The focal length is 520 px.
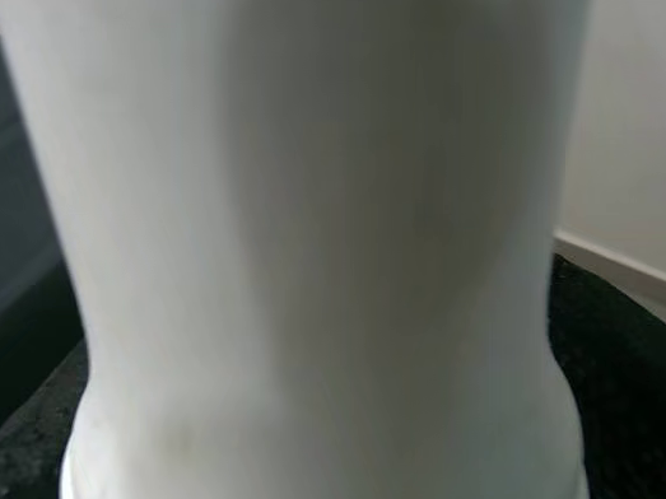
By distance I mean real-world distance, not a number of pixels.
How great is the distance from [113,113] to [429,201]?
0.121 ft

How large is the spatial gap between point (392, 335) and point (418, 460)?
15 millimetres

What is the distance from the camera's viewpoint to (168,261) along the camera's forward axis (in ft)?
0.194

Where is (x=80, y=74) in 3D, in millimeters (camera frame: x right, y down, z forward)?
(-30, -21, 61)

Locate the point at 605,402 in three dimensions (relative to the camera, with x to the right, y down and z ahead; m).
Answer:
(0.034, 0.019, 0.064)

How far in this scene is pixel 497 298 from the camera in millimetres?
64

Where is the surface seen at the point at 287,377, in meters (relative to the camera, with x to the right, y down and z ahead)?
(-0.005, 0.015, 0.061)

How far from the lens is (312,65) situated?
52mm

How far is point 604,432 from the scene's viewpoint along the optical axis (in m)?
0.064

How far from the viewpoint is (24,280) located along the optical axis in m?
0.190

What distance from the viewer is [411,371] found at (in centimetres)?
6.0

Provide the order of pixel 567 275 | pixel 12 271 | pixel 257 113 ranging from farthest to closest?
1. pixel 12 271
2. pixel 567 275
3. pixel 257 113

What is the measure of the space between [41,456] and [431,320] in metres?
0.048

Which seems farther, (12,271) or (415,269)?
(12,271)

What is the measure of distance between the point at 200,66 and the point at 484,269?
39mm

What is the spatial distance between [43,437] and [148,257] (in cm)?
2.6

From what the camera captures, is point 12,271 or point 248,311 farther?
point 12,271

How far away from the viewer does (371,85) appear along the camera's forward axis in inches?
2.07

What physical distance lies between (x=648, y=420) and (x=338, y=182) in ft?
0.151

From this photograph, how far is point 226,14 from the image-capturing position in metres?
0.051

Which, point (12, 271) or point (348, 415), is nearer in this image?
point (348, 415)

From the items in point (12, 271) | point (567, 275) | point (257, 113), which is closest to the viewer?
point (257, 113)

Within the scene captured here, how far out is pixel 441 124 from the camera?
56mm
